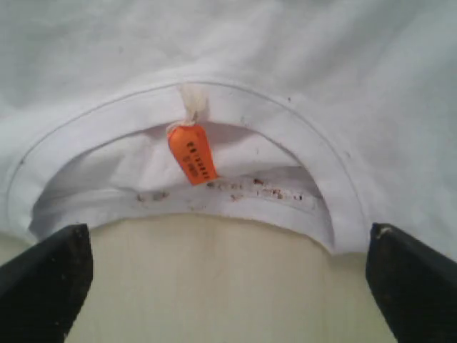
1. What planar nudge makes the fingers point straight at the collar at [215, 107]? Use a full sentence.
To aim the arm at the collar at [215, 107], jog it 0.8 cm to the left and 2.9 cm up.
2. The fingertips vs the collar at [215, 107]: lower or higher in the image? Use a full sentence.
The fingertips are lower in the image.
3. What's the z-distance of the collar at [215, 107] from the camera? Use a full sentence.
The collar at [215, 107] has a depth from the camera of 19.2 cm.
